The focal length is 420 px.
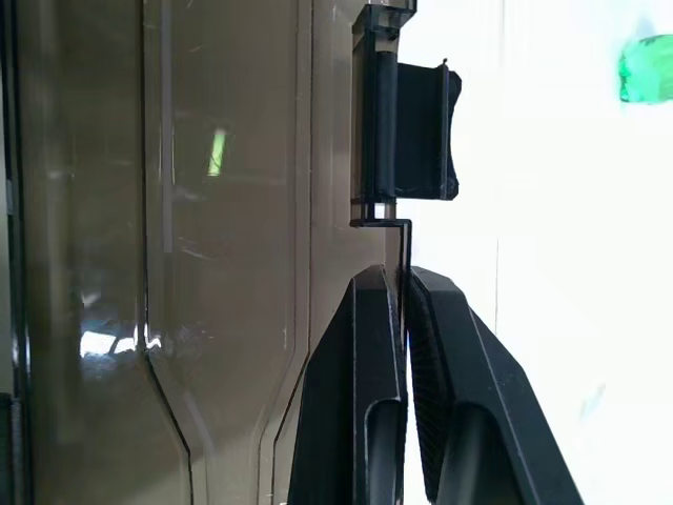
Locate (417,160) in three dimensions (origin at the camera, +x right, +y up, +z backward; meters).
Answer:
(0.019, 0.020, -0.090)

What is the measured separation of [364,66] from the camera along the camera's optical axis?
0.089 meters

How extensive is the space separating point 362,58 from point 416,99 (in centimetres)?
1.5

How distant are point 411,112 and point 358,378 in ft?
0.191

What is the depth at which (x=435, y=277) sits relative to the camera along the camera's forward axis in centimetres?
8.8

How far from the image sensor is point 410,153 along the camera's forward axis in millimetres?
89

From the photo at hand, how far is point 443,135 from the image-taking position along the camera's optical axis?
0.090 meters

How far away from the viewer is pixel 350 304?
7.9cm

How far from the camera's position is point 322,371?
65mm

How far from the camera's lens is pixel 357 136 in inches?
3.71

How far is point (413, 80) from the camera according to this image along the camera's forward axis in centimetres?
9.1

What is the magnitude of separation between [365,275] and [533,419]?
0.044 metres

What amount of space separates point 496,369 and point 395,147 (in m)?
0.049

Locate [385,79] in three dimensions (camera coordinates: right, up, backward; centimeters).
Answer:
(1.1, 3.6, -8.7)

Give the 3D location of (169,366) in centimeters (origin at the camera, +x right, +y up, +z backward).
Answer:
(-4.2, -3.0, -10.7)

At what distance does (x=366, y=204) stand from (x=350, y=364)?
38mm

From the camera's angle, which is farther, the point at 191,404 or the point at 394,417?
the point at 191,404

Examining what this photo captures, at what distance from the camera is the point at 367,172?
0.089 metres

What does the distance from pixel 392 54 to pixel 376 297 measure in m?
0.053

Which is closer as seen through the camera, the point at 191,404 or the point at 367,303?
the point at 367,303
